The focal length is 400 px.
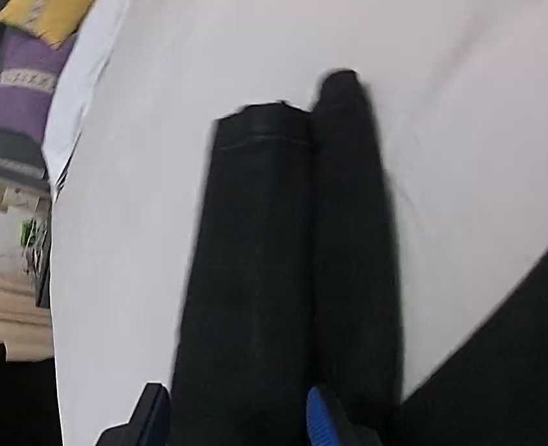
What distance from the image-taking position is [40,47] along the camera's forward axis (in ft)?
3.736

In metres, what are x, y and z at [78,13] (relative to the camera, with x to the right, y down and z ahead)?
(-0.631, -0.743, 1.103)

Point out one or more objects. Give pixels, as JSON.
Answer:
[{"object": "folded pant leg", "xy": [254, 240]}]

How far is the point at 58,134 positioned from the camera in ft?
3.666

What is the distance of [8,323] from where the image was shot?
1.399 metres

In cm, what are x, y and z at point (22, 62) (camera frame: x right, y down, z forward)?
(-87.9, -62.7, 115.3)

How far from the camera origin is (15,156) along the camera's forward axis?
1.429 m

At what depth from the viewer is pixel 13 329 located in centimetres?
138.0

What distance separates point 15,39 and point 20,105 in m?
0.284

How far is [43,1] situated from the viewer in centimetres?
106.5

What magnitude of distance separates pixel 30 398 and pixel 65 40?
1.237m

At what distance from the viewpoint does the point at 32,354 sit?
1349mm

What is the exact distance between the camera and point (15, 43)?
3.798 feet
